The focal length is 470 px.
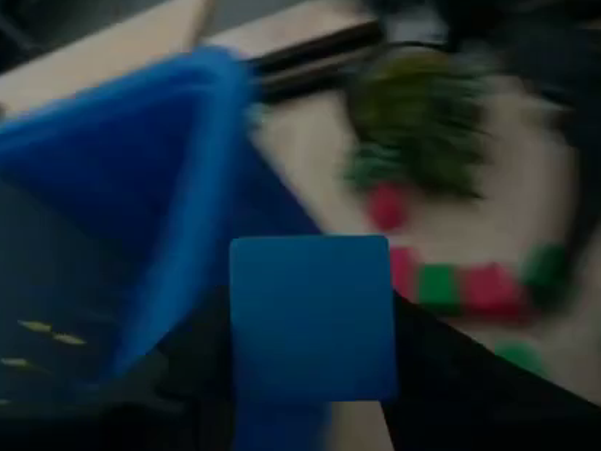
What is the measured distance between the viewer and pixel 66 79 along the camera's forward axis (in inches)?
35.34

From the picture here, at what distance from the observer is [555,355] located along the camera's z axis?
31.0cm

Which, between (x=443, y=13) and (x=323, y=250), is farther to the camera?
(x=443, y=13)

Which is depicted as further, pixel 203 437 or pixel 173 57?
pixel 173 57

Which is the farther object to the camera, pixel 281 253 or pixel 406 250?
pixel 406 250

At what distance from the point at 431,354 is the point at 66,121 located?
0.984 feet

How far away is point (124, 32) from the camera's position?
0.875 meters

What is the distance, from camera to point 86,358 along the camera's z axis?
0.418 metres

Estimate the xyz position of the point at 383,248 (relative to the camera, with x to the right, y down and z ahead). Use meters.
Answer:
(0.015, 0.004, 0.088)

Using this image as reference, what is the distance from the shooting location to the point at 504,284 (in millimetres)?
316

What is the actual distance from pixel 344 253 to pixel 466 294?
0.853ft

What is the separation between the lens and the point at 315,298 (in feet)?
0.280

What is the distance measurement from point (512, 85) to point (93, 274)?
1.367ft

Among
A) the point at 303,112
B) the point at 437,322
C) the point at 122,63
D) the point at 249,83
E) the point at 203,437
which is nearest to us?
the point at 203,437

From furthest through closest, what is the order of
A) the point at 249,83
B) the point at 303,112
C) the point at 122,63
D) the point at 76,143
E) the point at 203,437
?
1. the point at 122,63
2. the point at 303,112
3. the point at 76,143
4. the point at 249,83
5. the point at 203,437

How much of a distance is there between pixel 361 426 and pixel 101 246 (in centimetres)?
28.4

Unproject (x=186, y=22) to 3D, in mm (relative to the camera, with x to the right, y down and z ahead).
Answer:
(-192, -342, 779)

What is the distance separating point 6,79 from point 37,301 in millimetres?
937

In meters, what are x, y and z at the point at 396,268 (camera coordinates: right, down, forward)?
(0.070, 0.032, 0.356)

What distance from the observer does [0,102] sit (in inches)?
39.56

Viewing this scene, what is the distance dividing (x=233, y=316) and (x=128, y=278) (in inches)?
16.48

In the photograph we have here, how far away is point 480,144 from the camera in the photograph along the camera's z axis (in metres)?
0.400

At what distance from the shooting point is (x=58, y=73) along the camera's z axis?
92.7 cm
